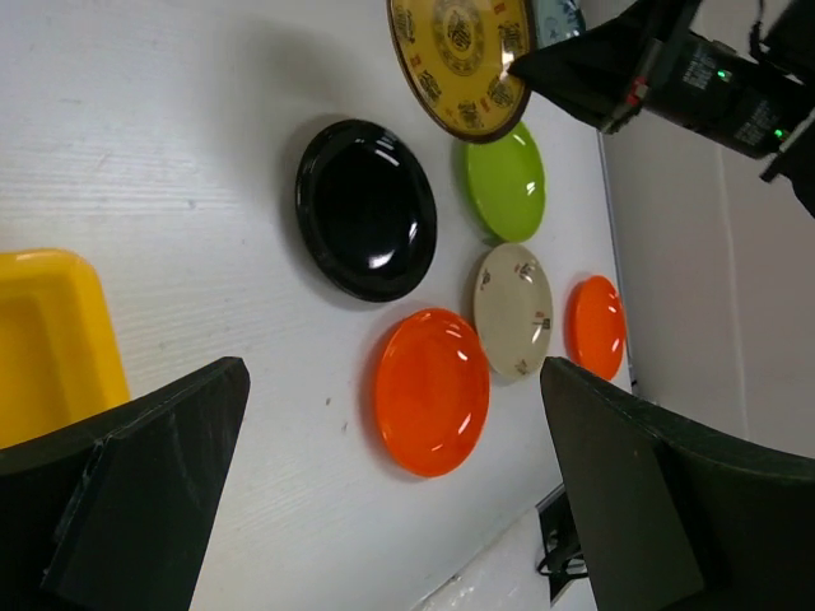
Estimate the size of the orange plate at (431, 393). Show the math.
Actual span: about 14.9 cm
Edge pixels: (431, 309), (431, 476)
Span in pixels = 476 - 309 = 167 px
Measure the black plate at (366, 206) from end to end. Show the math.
Actual span: about 14.6 cm
Edge pixels: (337, 124), (395, 298)
Span in pixels = sqrt((395 - 337)^2 + (298 - 124)^2) = 183 px
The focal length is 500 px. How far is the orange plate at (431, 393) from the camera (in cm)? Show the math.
Distance = focal length * actual span / span in pixels = 500 * 14.9 / 167 = 44.6 cm
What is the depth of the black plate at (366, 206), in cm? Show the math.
Distance = focal length * actual span / span in pixels = 500 * 14.6 / 183 = 39.9 cm
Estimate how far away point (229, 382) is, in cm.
13.4
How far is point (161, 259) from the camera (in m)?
0.306
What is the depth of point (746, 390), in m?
0.756
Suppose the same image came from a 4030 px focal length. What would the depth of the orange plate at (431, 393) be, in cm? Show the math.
Distance = focal length * actual span / span in pixels = 4030 * 14.9 / 167 = 359.6 cm
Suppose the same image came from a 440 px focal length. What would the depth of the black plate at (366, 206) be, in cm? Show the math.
Distance = focal length * actual span / span in pixels = 440 * 14.6 / 183 = 35.1 cm
